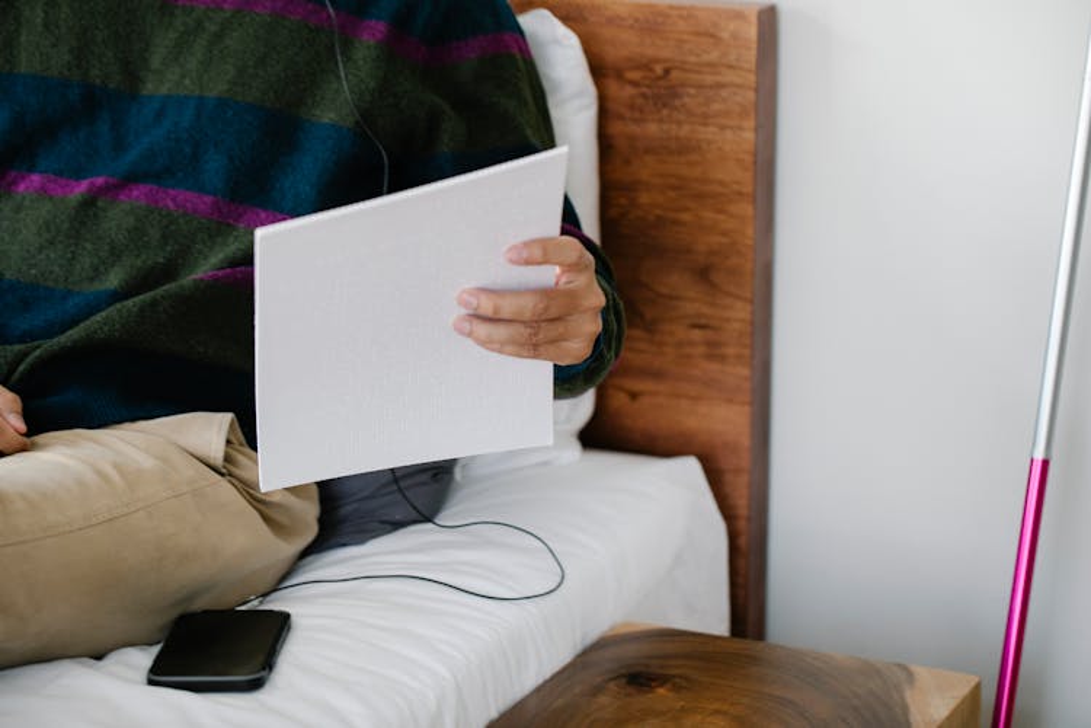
Measure the width of the white paper sheet near <397, 328> from the image.
Answer: 0.24 meters.
Planning a pinch grasp on the smartphone: how wide is it?
Answer: 0.06 meters.
camera to the smartphone distance pls
Answer: 1.58 meters.
Estimate the distance between the camera and the white paper sheet near <397, 328>.
Answer: 1.55 meters.
Not the pixel distance, the real one: how far is the smartphone near <220, 650> from the white paper sheet near <397, 328>?
Answer: 0.27 meters.
